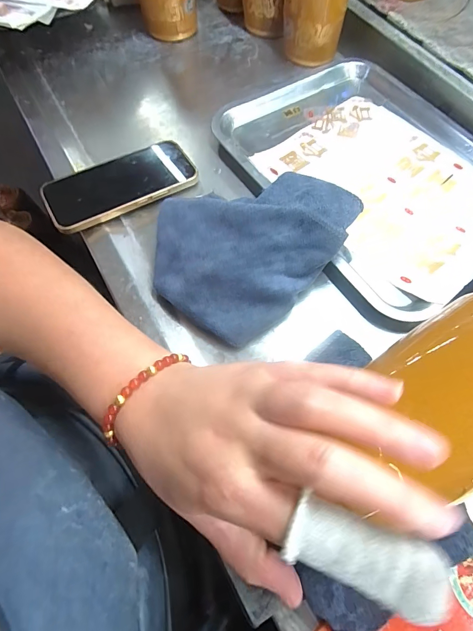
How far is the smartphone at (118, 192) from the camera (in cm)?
37.9
